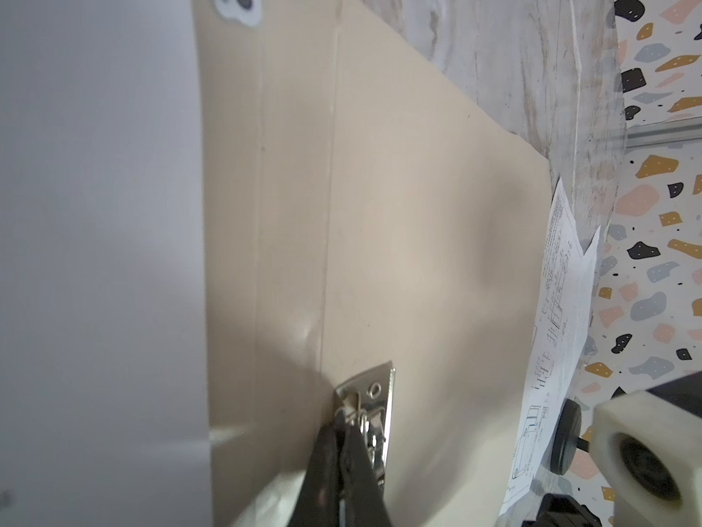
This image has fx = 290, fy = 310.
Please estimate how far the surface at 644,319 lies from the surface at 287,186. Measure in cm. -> 76.4
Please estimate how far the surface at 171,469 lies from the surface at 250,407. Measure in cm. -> 2.0
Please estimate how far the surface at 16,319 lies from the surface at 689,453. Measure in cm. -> 15.3
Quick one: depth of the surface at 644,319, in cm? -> 56.9
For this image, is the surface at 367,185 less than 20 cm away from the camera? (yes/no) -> Yes.
